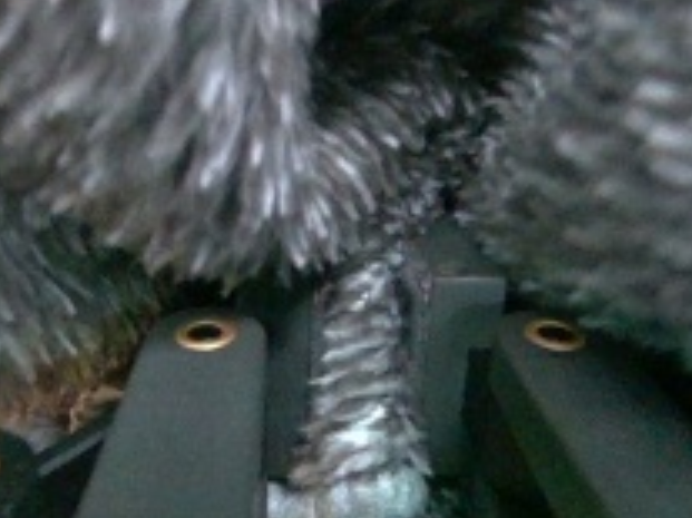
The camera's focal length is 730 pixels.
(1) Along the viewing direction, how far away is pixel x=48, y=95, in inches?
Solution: 3 inches
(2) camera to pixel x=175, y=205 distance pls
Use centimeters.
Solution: 7 centimeters
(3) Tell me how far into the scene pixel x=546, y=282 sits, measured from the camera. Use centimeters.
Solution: 8 centimeters
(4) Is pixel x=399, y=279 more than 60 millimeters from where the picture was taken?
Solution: yes
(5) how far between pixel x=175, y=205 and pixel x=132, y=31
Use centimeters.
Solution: 2 centimeters
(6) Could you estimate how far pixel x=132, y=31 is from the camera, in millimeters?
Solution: 59 millimeters
